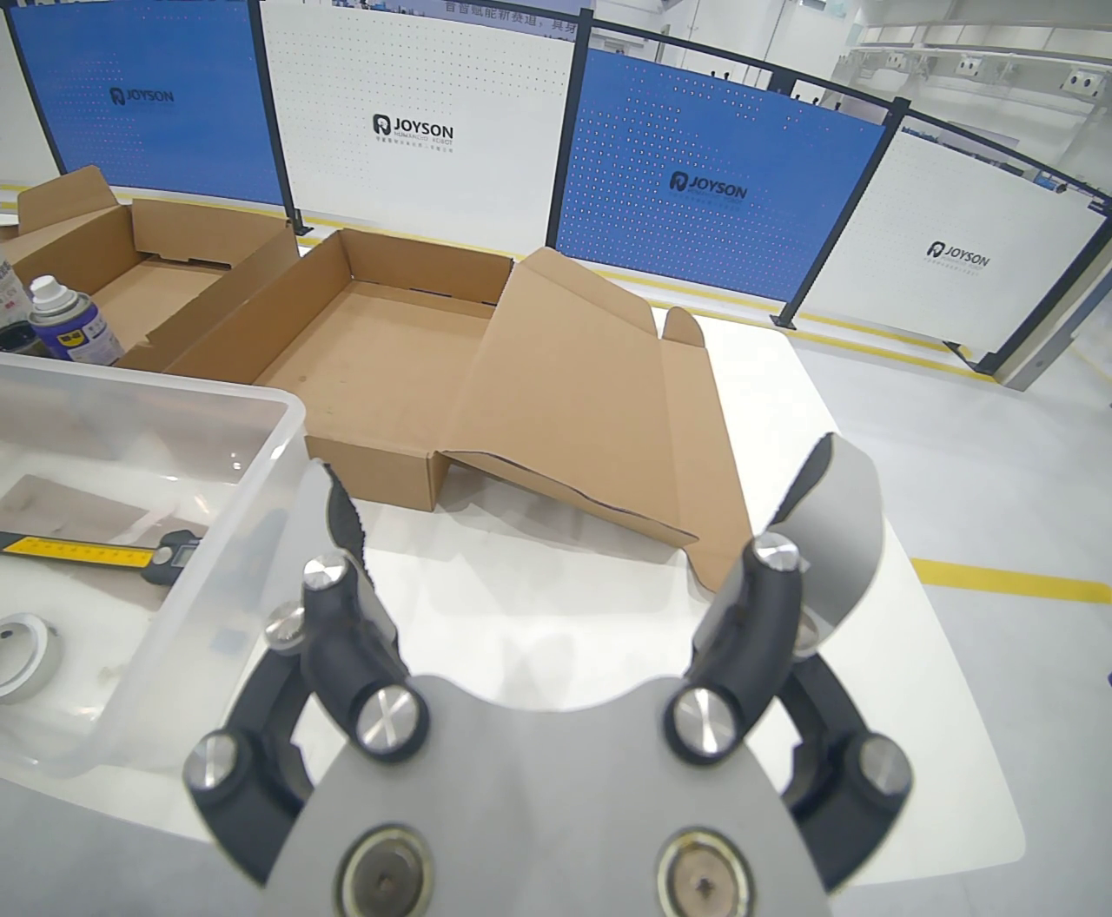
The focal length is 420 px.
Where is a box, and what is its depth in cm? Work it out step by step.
Pixel: (558, 390)
Edge pixels: (228, 315), (729, 444)
Size in the image = sqrt((729 - 228)^2 + (444 - 315)^2) = 517 px
Physical size: about 47.9 cm
Depth = focal length * physical size / size in the image = 420 * 47.9 / 517 = 38.9 cm
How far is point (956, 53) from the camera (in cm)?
216.1
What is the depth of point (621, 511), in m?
0.270
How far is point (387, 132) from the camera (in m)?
2.030
